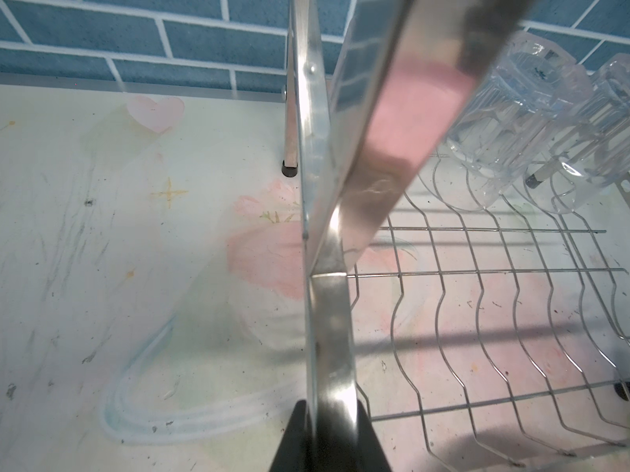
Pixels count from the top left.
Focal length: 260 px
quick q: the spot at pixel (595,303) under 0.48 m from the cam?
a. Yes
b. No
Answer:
a
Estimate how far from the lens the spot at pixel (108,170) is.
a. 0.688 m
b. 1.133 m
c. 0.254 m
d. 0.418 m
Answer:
c
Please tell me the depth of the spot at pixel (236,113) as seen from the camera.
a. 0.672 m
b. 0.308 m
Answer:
b
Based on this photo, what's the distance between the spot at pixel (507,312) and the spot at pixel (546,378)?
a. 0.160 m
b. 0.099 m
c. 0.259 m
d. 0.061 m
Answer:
d
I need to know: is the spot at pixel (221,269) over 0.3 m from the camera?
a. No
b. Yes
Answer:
a
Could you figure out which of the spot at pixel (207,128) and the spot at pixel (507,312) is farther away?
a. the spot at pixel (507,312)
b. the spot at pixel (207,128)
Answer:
b
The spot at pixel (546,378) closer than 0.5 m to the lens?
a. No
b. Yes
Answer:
b
